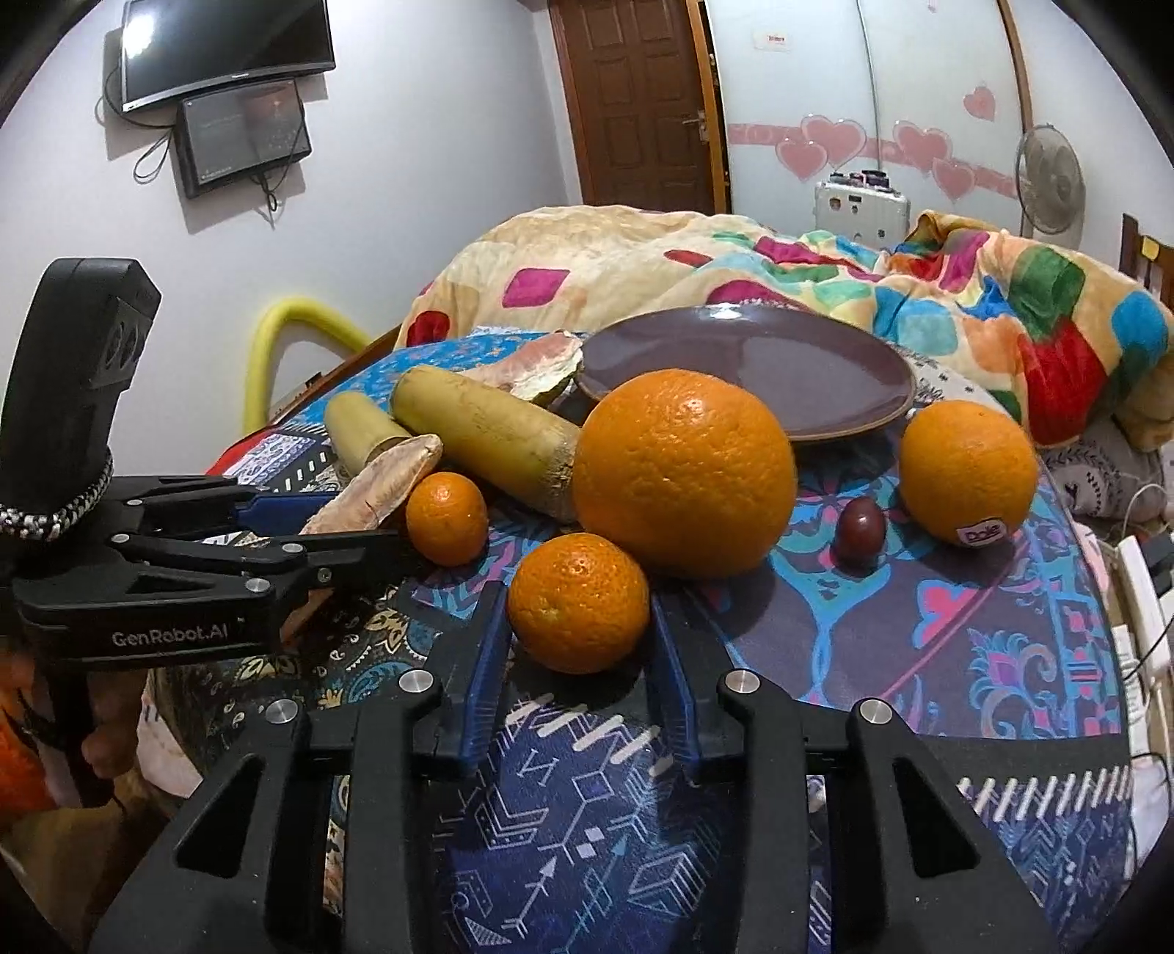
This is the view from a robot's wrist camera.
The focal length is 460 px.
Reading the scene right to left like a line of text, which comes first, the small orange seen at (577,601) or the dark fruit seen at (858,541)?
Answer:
the dark fruit
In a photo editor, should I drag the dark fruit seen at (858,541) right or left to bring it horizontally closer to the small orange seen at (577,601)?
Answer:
left
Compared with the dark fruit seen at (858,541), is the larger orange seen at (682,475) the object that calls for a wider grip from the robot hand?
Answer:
yes
